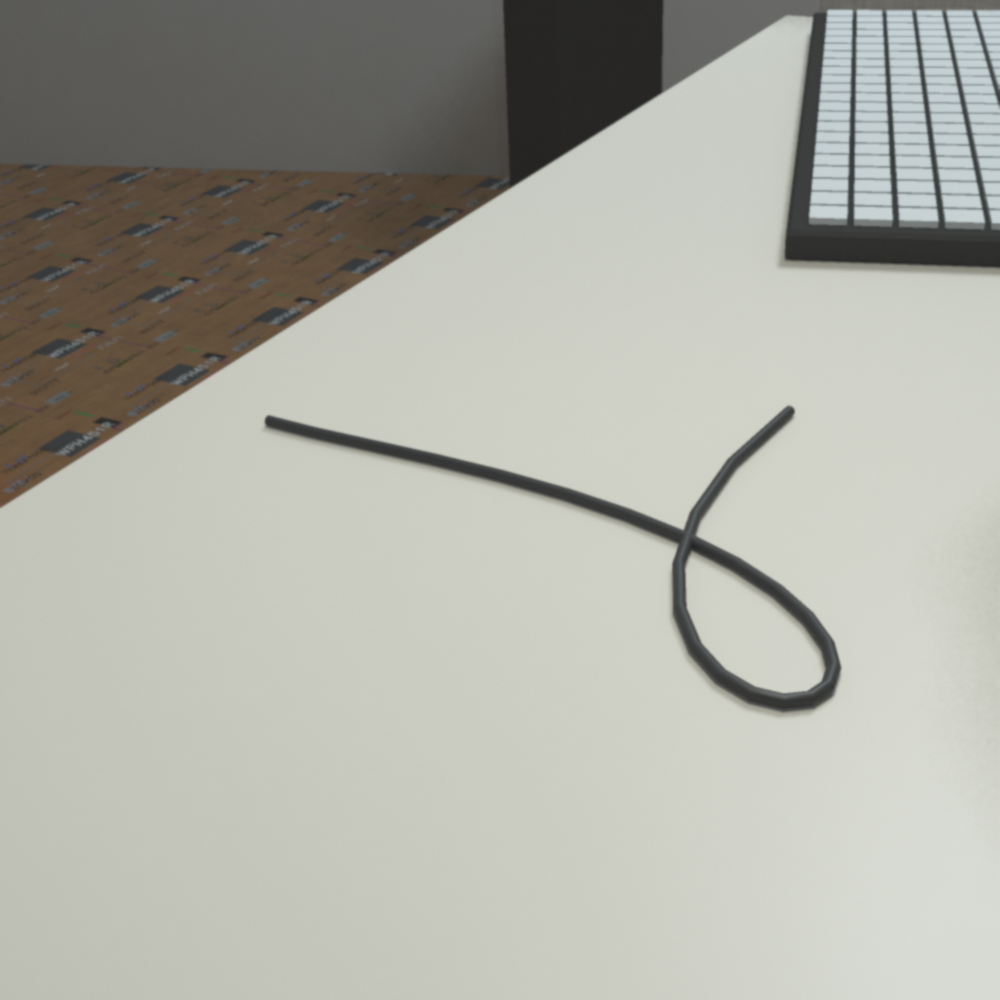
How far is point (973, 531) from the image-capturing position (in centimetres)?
45.9

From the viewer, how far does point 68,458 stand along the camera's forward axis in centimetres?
260.1

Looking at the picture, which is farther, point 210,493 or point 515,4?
point 515,4

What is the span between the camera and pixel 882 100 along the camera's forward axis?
0.814 meters

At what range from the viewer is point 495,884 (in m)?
0.337

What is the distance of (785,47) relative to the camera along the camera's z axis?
0.995 meters

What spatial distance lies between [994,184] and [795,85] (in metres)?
0.254

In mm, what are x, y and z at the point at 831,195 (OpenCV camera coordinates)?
(149, -137, 682)

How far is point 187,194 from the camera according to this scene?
3.844m

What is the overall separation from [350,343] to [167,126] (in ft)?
11.834

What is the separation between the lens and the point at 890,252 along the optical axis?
64.8 cm

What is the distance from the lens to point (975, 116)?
0.781 metres

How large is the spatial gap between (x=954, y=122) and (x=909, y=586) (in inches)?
16.48

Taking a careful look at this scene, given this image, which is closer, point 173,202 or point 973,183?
point 973,183

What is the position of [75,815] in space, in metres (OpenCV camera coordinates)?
(-0.101, 0.075, 0.363)

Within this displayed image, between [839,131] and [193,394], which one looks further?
[839,131]

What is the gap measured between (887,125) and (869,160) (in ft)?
0.199
